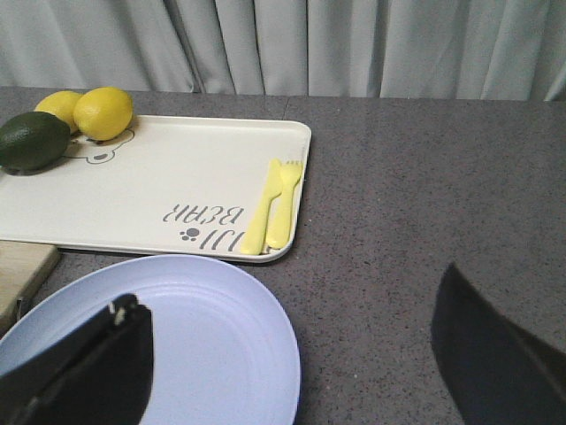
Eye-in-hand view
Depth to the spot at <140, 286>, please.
Relative to the camera, the spot at <140, 286> sits at a depth of 37.9 cm.
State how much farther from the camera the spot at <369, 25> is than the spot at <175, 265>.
With the spot at <175, 265> set to zero depth, the spot at <369, 25> sits at 22.9 cm.
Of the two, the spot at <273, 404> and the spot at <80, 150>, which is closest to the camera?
Of the spot at <273, 404> and the spot at <80, 150>, the shallower in depth is the spot at <273, 404>.
